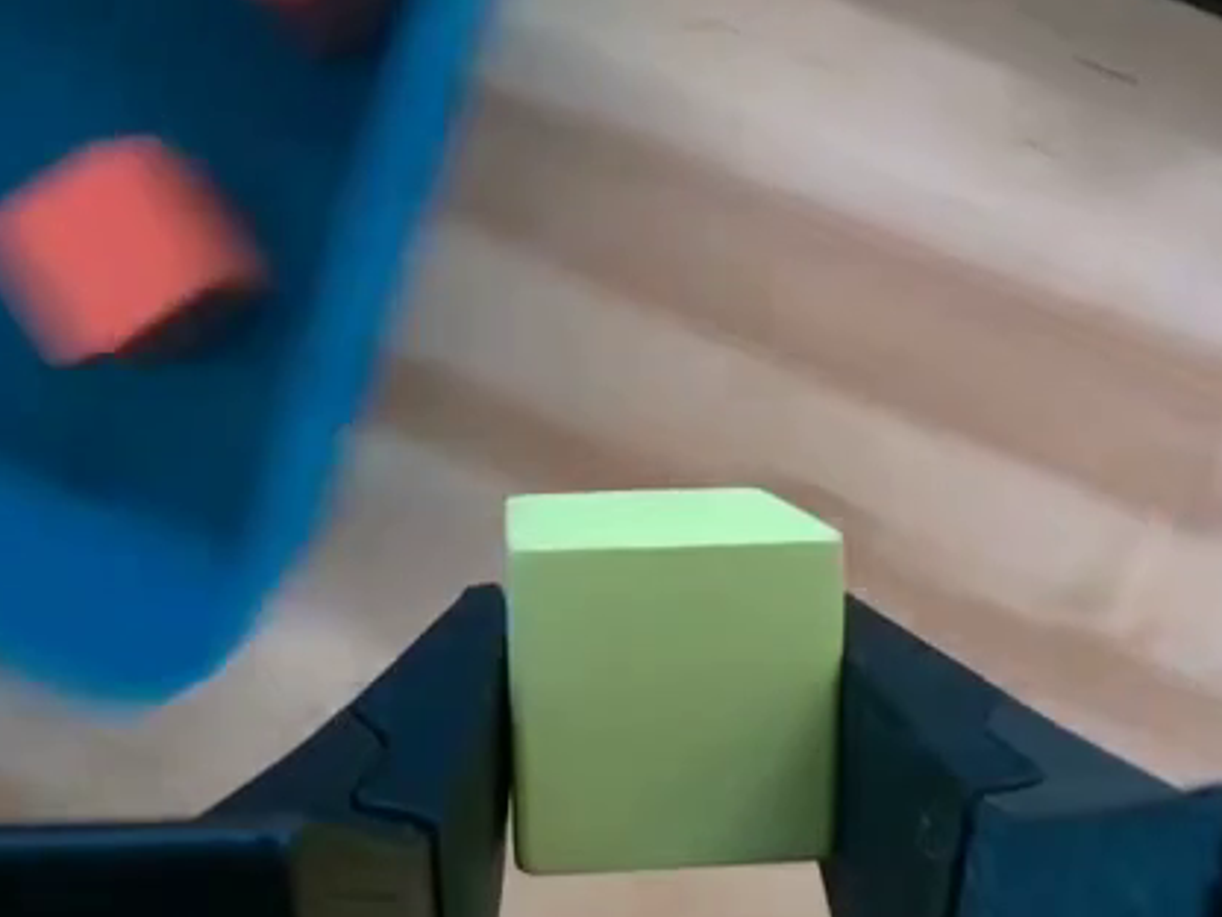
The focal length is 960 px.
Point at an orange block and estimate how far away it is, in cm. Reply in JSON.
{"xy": [116, 251], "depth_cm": 16.2}
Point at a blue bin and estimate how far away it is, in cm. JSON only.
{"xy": [51, 515], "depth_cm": 19.3}
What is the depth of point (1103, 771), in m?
0.07
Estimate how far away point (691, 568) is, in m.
0.08
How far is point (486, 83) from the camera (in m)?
0.20
